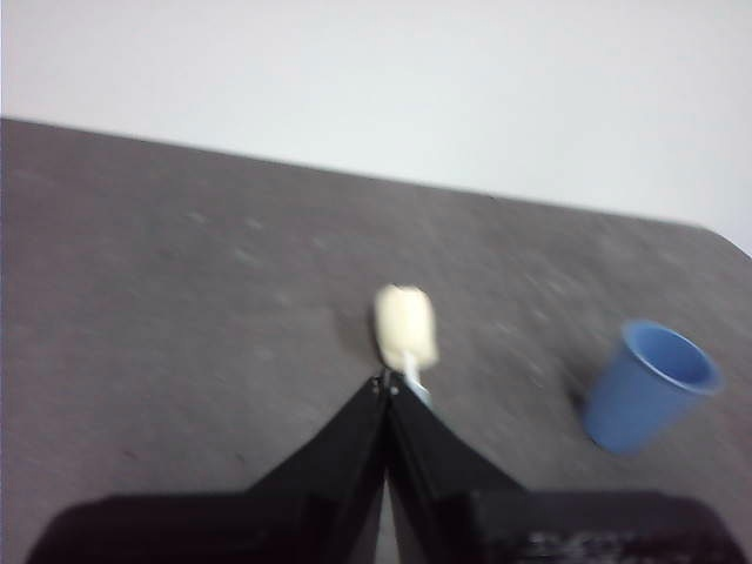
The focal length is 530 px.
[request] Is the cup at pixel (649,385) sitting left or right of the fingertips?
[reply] The cup at pixel (649,385) is positioned to the gripper's right.
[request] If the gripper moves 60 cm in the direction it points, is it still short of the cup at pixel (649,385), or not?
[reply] no
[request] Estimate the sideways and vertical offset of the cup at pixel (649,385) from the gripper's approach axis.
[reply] The alignment correction needed for the cup at pixel (649,385) in the tool frame is 21.3 cm to the right and 15.8 cm down.
